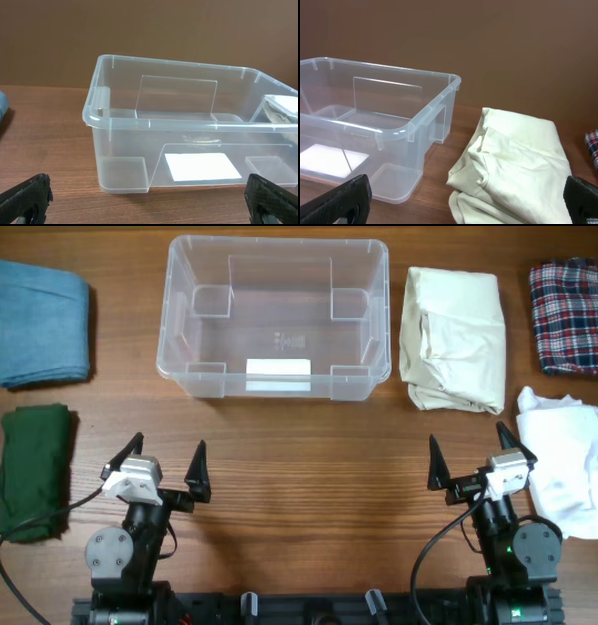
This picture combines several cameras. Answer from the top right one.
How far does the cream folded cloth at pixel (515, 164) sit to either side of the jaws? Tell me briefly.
Something like 6.1 cm right.
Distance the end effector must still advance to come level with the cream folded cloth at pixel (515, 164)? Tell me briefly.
About 16.5 cm, forward only.
